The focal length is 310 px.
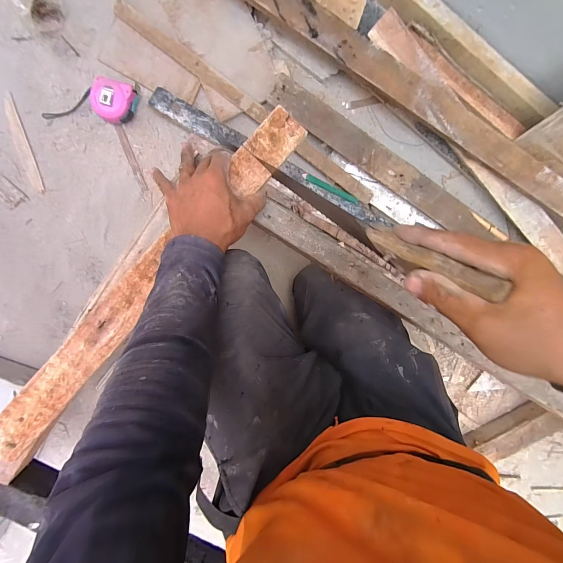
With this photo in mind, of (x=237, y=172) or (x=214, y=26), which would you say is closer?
(x=237, y=172)

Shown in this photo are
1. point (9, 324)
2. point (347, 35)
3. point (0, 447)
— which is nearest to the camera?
point (0, 447)

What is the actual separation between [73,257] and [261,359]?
51.5 cm

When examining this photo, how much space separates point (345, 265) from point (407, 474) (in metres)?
0.283

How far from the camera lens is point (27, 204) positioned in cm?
63.0

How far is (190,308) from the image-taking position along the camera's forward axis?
309 mm

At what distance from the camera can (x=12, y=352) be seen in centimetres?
66.4

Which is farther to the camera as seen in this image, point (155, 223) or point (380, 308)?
point (380, 308)

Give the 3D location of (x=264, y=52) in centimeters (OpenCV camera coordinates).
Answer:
(-3.6, -47.6, 64.9)

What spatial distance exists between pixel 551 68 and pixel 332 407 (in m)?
0.783

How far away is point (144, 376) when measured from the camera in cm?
26.2

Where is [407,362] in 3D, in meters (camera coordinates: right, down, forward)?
(0.191, 0.123, 0.473)

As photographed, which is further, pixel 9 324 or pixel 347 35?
pixel 9 324

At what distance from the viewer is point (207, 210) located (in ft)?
1.219

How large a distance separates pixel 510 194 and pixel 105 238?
894 mm

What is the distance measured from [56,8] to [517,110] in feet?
3.207

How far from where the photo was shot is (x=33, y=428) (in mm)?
411

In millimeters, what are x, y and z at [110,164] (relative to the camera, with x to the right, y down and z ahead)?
(-357, -245, 651)

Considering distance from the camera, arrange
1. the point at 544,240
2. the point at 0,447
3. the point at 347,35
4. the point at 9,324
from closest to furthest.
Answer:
the point at 0,447
the point at 347,35
the point at 9,324
the point at 544,240

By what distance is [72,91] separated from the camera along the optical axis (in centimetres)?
62.7

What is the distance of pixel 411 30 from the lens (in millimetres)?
636

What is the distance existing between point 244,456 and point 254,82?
2.229 feet

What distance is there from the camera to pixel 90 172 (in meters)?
0.647
